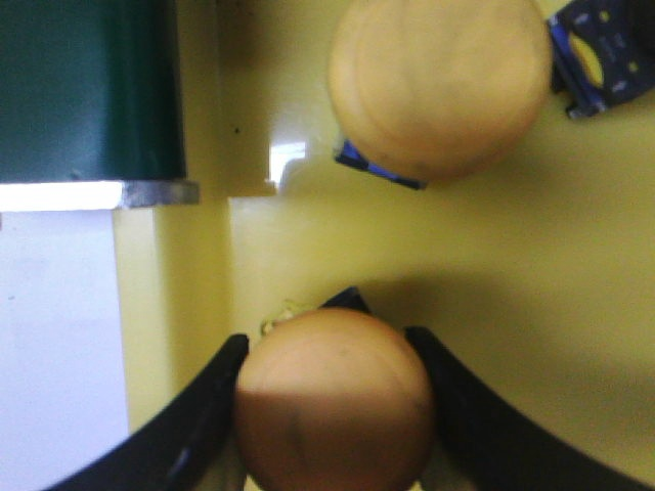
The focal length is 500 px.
How far away does the yellow button at (x=586, y=60) sit from the point where this was shot?
Options: 12.5 centimetres | 6.6 centimetres
12.5 centimetres
How much distance lies between the yellow tray at (x=532, y=308) and the yellow button at (x=586, y=60), point to point?
Options: 4.4 centimetres | 7.8 centimetres
7.8 centimetres
Give the depth of the yellow tray at (x=532, y=308) relative to the camera.
Options: 109.7 centimetres | 16.5 centimetres | 31.0 centimetres | 58.3 centimetres
16.5 centimetres
How far is the surface at (x=491, y=109) from me, looking through this camera?
Options: 16.7 centimetres | 8.7 centimetres
8.7 centimetres
